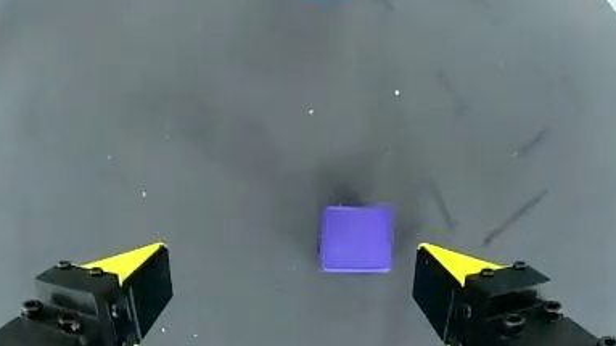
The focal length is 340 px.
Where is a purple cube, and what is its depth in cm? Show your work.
Pixel: (359, 237)
Edges: (320, 238), (393, 238)
Size in pixels = 393 - 320 = 73 px
Real size ≈ 3.2 cm
Distance = focal length * real size / size in pixels = 340 * 3.2 / 73 = 14.9 cm
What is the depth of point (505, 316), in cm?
5.9
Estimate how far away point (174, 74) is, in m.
0.207
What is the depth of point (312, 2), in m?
0.229
